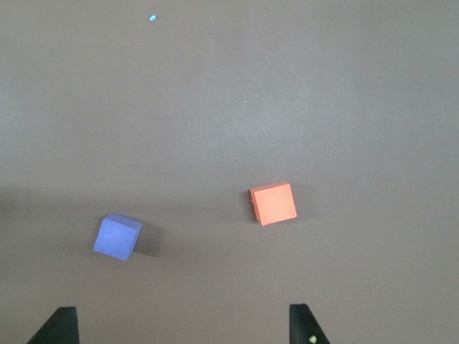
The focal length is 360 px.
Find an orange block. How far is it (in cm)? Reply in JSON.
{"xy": [273, 201], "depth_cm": 60.4}
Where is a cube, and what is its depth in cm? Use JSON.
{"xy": [118, 231], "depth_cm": 61.0}
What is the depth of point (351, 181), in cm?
65.8
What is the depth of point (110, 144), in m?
0.655
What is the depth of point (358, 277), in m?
0.672
